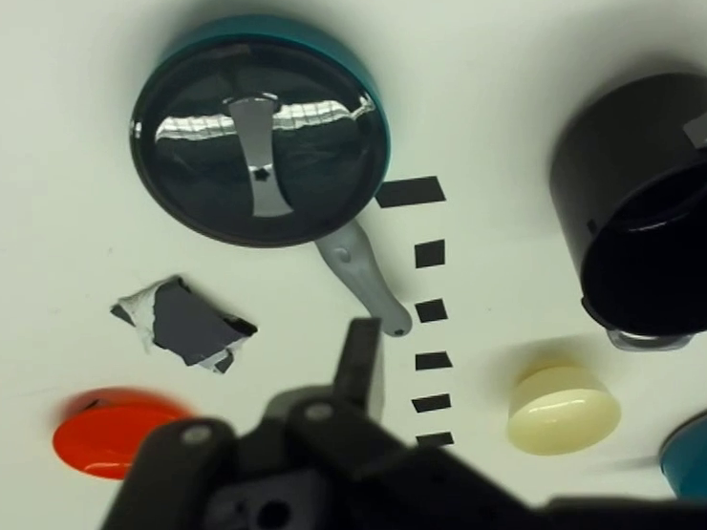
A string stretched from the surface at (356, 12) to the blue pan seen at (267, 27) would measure four centimetres.
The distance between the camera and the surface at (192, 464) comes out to eleven centimetres.
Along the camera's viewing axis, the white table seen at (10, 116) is thirty-five centimetres out.
